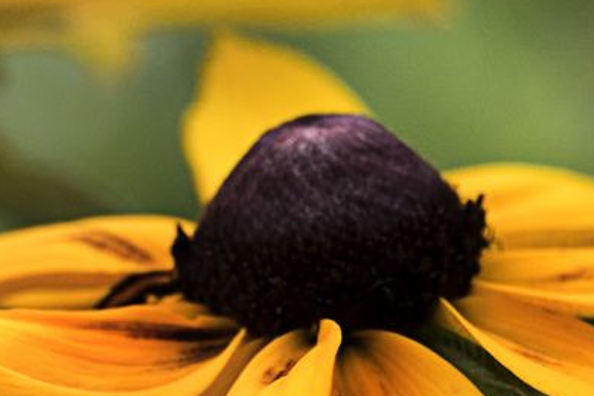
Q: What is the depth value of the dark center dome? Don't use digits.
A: eighteen centimetres
